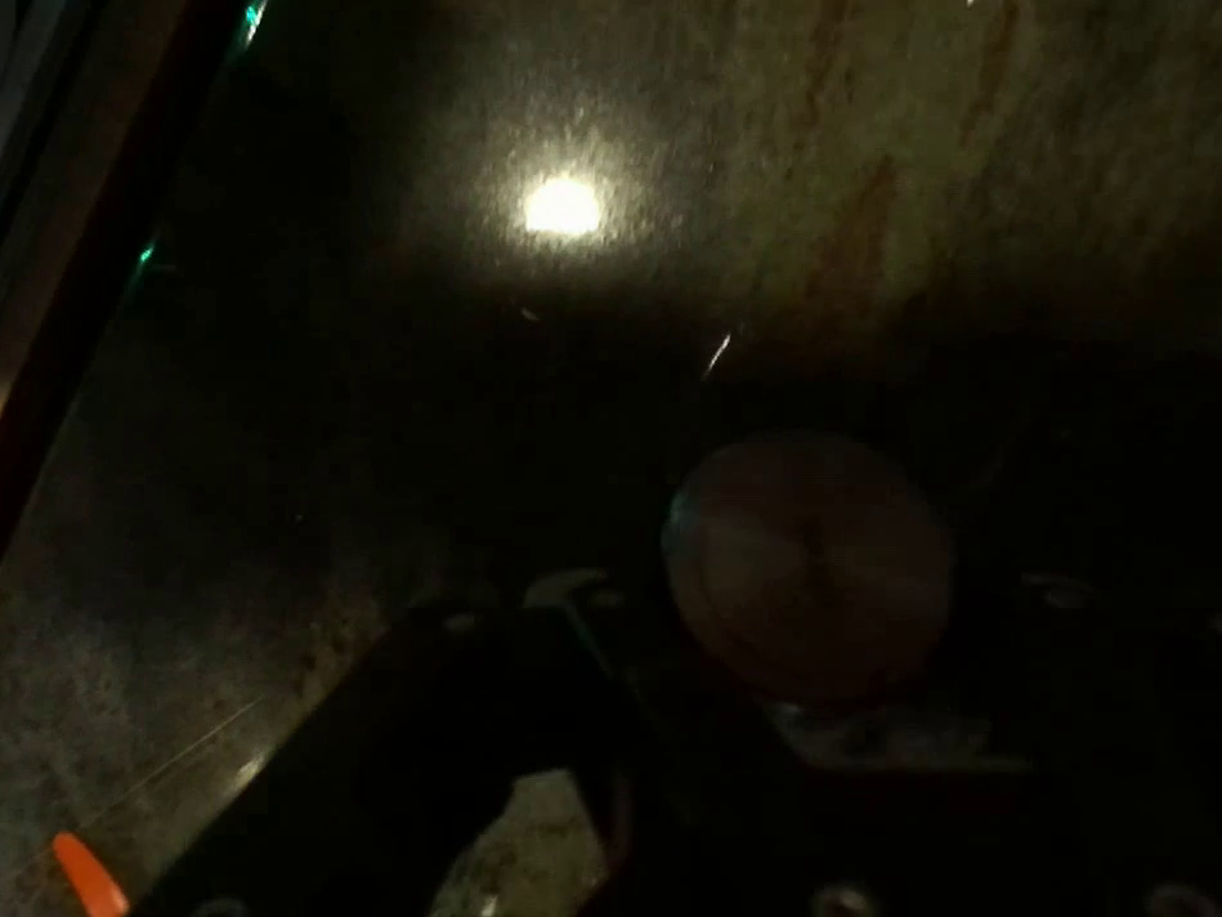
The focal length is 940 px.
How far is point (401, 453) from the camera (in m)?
0.39
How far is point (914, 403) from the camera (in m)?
0.35
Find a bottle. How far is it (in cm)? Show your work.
Location: (810, 566)
Endpoints: (685, 480), (933, 650)
Size in the image = √((933 - 685)² + (650 - 480)²) = 301 px
Real size ≈ 4.5 cm
Distance = focal length · real size / size in the image = 940 · 4.5 / 301 = 14.1 cm
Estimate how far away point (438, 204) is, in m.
0.37
